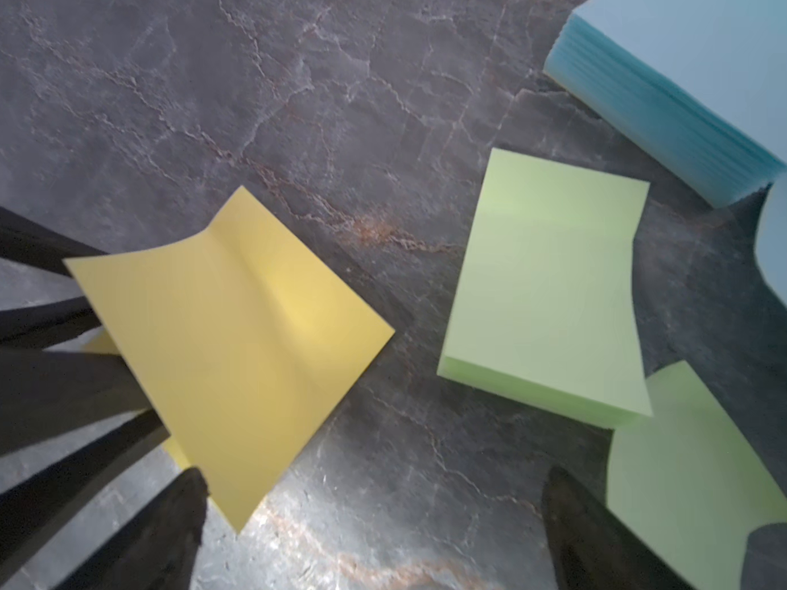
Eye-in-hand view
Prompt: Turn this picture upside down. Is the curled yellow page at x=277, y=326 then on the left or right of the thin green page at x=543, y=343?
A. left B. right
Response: B

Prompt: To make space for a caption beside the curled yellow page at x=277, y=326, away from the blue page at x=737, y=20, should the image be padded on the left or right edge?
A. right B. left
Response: B

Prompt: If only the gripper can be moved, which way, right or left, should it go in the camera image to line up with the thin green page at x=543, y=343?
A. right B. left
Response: A

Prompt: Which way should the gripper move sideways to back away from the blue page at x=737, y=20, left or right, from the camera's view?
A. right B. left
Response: B

